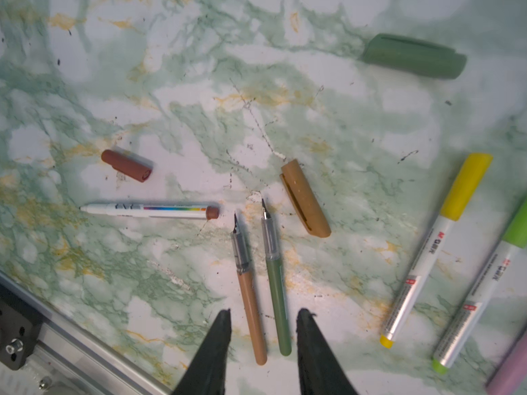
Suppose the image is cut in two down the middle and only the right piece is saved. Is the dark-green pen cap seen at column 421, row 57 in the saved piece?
yes

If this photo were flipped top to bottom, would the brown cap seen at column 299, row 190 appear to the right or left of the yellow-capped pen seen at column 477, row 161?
left

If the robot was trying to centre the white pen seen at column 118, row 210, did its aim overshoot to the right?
yes

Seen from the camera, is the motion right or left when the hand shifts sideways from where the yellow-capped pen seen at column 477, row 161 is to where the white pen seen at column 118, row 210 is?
left

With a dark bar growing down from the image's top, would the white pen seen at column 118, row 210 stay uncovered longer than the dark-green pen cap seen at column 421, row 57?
yes

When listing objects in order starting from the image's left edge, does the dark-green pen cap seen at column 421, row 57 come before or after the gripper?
after

